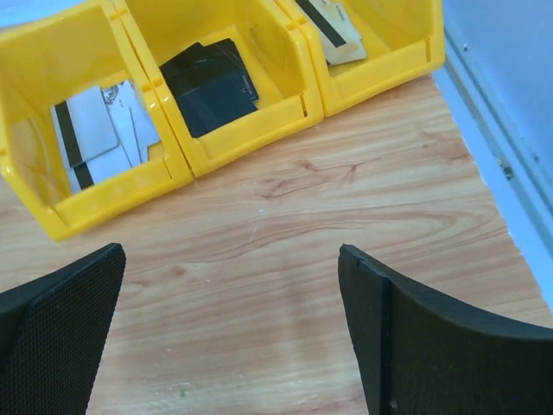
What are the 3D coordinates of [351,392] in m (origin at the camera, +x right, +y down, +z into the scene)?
(0.050, 0.126, 0.257)

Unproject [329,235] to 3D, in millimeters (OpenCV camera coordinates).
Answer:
(42, 22, 304)

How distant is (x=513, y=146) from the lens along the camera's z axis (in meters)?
0.357

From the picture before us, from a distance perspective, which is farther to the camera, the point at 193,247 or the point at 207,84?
the point at 207,84

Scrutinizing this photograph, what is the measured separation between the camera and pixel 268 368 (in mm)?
263

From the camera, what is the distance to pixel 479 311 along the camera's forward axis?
8.5 cm

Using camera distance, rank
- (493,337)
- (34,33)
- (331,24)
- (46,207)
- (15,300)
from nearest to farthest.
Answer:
(493,337), (15,300), (46,207), (34,33), (331,24)

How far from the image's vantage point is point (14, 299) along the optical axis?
84 millimetres

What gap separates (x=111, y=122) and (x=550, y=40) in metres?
0.394

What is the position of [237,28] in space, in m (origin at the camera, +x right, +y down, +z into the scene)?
(-0.042, -0.191, 0.394)

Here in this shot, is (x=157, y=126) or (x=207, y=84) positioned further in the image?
(x=207, y=84)

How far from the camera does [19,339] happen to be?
0.250ft

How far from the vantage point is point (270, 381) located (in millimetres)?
260

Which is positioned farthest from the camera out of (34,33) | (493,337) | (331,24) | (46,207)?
(331,24)

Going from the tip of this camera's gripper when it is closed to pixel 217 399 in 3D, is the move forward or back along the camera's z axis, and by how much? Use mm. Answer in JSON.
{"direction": "forward", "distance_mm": 107}

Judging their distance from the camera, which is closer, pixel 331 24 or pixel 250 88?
pixel 250 88

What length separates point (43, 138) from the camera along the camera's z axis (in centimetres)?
32.0

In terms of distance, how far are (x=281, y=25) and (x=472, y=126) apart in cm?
19.6

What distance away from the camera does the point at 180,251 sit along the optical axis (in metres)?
0.299

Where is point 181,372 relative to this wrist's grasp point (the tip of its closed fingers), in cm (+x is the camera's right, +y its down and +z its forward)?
(-5.0, 10.0, 11.4)

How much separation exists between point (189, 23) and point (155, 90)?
0.150m

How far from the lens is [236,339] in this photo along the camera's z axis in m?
0.271

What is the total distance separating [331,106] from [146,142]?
168 mm

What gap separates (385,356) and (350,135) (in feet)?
0.871

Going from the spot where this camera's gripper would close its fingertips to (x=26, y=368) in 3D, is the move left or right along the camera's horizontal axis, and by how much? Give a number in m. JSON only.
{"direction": "left", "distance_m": 0.038}

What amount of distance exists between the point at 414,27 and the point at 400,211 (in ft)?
0.551

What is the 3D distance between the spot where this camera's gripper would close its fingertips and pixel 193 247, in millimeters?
161
